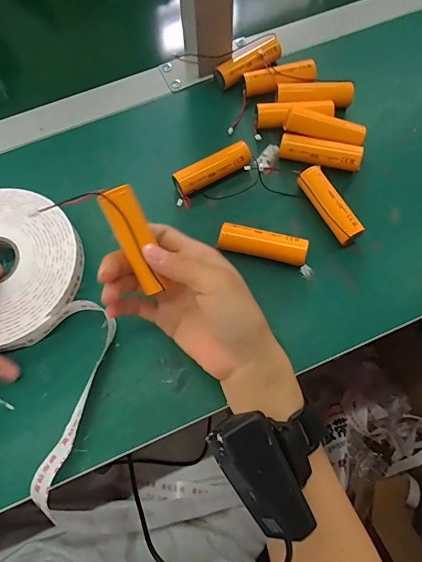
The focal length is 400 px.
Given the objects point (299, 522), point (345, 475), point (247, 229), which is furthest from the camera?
point (345, 475)

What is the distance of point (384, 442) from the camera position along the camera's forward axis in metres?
0.72

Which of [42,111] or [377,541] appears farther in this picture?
[377,541]

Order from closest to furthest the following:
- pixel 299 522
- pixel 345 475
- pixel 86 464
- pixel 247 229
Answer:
pixel 299 522
pixel 86 464
pixel 247 229
pixel 345 475

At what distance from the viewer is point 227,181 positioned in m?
0.36

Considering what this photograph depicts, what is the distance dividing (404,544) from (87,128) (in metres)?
0.76

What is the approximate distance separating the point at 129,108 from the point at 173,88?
5.0cm

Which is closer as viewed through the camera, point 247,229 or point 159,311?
point 159,311

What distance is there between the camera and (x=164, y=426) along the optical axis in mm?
291

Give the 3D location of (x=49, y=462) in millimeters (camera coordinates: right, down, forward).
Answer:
(-113, 127, 277)

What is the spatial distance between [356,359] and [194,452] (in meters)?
0.50

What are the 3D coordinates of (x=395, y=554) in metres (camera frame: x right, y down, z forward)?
(0.293, 0.435, 0.630)

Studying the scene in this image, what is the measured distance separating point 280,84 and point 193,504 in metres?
0.40

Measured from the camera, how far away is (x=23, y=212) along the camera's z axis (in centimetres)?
33.4

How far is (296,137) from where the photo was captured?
35.5 centimetres

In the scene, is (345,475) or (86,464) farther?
(345,475)

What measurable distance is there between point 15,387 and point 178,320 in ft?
0.47

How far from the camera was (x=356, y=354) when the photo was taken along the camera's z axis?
826 millimetres

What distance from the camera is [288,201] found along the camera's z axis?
0.36 meters

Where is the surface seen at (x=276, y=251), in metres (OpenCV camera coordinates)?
(0.053, -0.024, 0.322)

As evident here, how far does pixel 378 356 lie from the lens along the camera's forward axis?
0.84m

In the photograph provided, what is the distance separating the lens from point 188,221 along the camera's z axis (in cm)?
35.8

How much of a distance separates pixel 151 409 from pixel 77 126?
280mm
